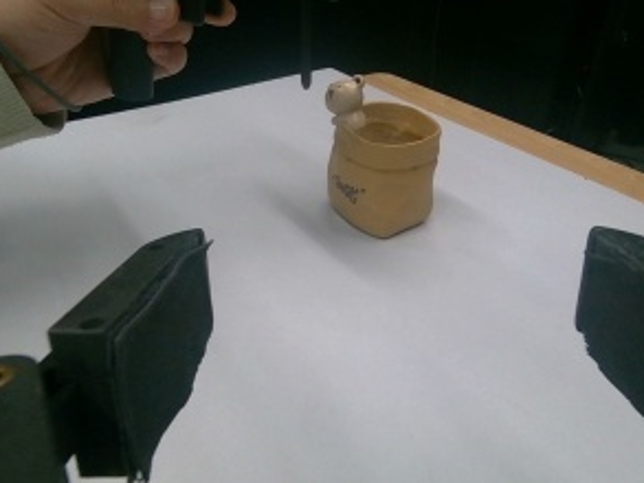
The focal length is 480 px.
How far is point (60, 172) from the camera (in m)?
0.418
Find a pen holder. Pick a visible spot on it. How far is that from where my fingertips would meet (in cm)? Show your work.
Where the fingertips would meet: pixel (388, 251), depth ≈ 11.2 cm
Pen holder: pixel (381, 174), depth ≈ 32.2 cm
Forward = object depth − fingertip depth = 32.2 − 11.2 = 21.0 cm
Right of the fingertips ≈ 1.2 cm
Down from the fingertips ≈ -4.0 cm
Distance = √(forward² + right² + down²) = √(21.0² + 1.2² + (-4.0)²) = 21.4 cm
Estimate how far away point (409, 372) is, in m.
0.256
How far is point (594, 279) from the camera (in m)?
0.088
